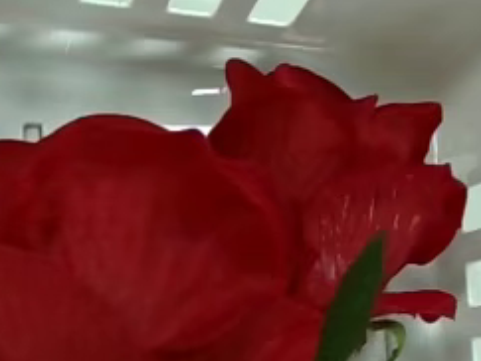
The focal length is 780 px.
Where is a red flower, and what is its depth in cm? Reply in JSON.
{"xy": [343, 173], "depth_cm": 18.8}
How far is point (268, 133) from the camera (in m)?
0.19
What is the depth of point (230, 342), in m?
0.16
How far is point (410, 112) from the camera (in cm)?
20.3
